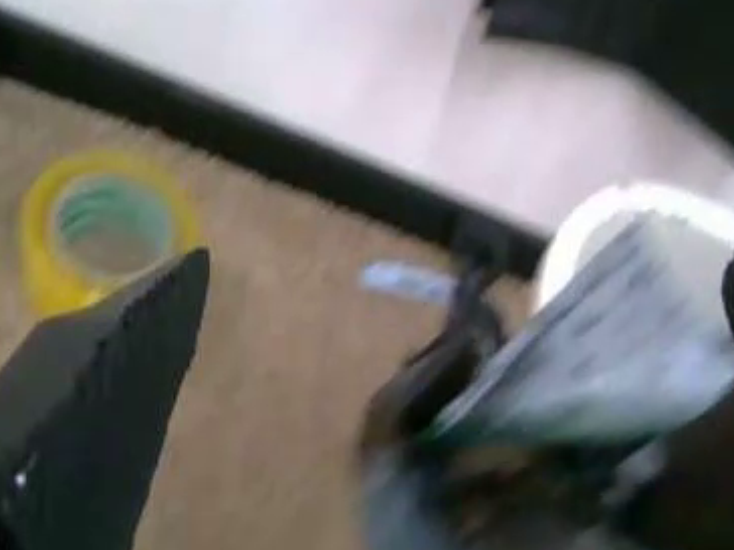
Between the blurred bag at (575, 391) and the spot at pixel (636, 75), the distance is 0.450 m.
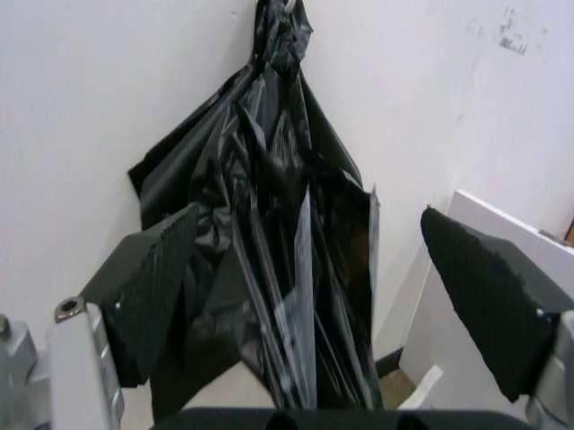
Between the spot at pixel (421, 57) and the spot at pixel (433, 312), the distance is 0.469 m.
